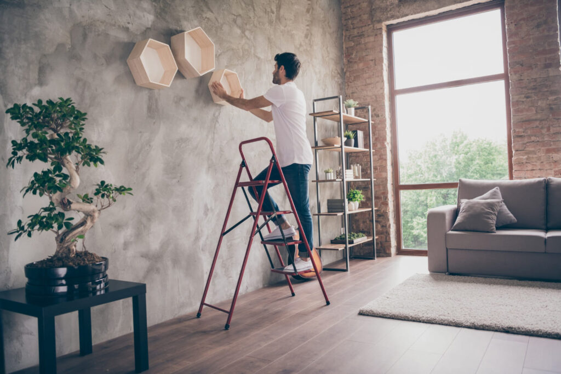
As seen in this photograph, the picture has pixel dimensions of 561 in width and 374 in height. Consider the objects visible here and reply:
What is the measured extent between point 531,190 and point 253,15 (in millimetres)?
3078

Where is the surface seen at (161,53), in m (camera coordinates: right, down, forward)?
(-0.80, -0.89, 2.86)

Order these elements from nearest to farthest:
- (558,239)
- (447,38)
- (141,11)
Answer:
(141,11), (558,239), (447,38)

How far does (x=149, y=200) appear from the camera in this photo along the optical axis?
276 cm

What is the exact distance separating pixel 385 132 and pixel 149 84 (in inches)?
136

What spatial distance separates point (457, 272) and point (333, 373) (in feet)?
7.82

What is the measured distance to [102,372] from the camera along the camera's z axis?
6.60 feet

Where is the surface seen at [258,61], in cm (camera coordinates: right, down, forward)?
(-20, -114, 387)

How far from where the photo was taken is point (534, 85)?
461cm

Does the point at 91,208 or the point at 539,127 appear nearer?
the point at 91,208

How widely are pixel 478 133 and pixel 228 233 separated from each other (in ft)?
11.2

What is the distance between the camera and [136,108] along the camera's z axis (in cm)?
270

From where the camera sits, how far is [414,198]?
5.44 meters

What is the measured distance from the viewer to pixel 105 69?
253 centimetres

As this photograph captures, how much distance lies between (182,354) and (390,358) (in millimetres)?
1050

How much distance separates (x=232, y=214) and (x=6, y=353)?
1.80 m

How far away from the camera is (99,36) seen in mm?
2502

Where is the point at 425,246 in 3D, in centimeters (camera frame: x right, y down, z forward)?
(181, 74, 531)

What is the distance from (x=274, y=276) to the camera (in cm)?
389

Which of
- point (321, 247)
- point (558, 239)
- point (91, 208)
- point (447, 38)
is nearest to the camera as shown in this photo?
point (91, 208)

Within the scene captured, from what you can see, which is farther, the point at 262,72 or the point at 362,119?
the point at 362,119

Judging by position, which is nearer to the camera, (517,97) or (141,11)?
(141,11)

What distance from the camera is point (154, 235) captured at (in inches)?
109
